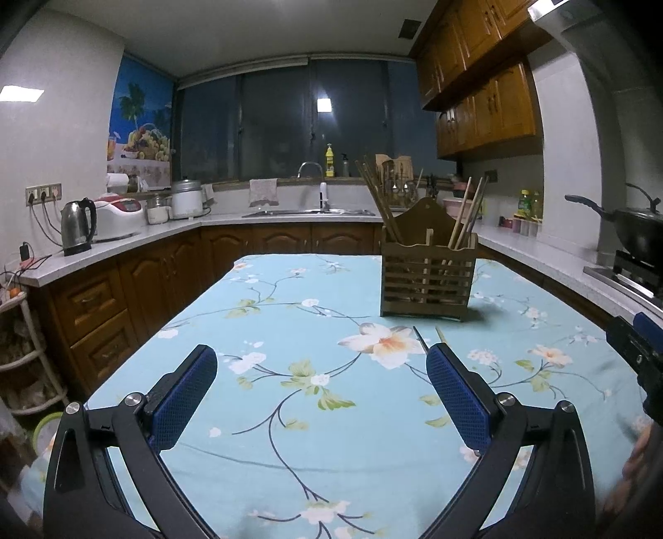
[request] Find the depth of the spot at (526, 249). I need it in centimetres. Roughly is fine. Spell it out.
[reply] sixty-two centimetres
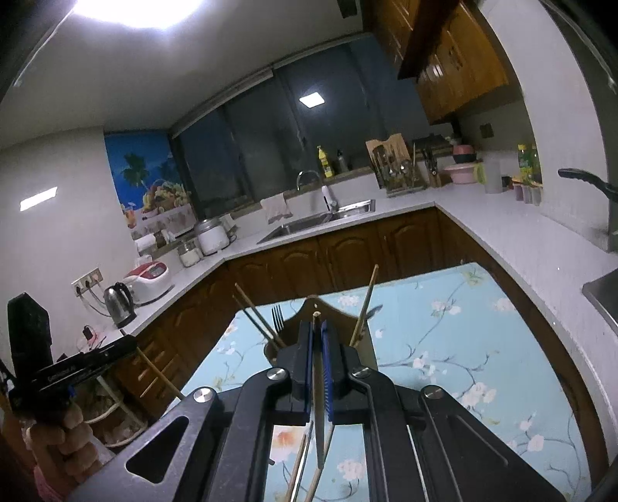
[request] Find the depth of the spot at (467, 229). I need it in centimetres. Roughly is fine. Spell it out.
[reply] sixty-eight centimetres
